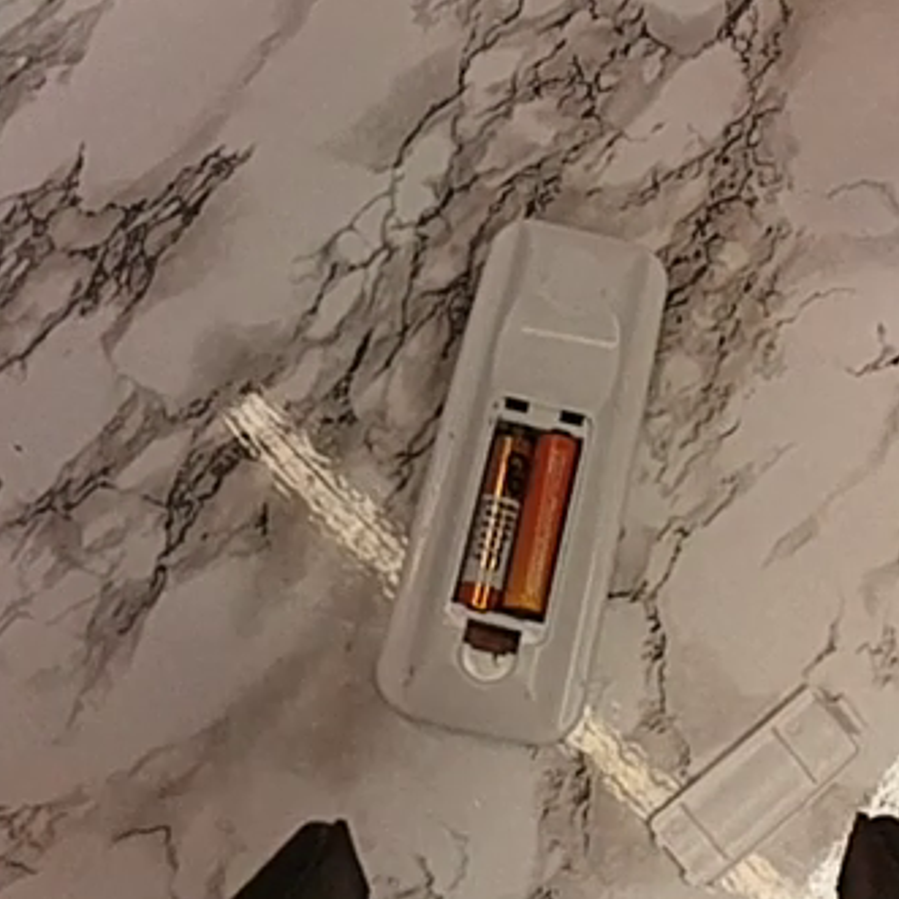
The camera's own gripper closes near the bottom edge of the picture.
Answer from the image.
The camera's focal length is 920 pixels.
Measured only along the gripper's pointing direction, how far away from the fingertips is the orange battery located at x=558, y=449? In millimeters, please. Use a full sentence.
To be level with the orange battery located at x=558, y=449, the gripper must still advance 131 mm.

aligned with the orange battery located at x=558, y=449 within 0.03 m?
yes

